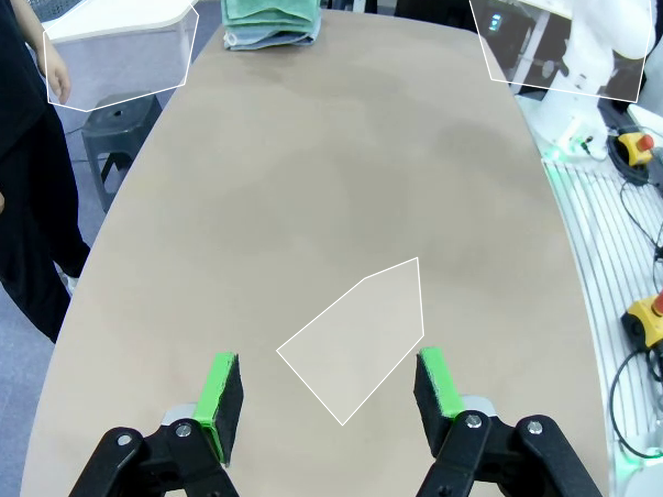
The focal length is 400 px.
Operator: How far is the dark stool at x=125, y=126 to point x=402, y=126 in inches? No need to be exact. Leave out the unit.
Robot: 43
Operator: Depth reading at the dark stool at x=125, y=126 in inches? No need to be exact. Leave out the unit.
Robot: 49
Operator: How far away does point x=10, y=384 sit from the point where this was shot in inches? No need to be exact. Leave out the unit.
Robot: 42
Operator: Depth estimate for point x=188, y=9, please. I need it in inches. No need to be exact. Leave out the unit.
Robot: 33
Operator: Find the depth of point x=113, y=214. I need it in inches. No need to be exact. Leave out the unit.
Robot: 18
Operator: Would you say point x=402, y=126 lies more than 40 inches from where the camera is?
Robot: nope
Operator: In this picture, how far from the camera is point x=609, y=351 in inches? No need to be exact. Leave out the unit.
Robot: 21
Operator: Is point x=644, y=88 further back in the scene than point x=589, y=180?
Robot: yep
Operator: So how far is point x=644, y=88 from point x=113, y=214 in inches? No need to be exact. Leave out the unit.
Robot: 125
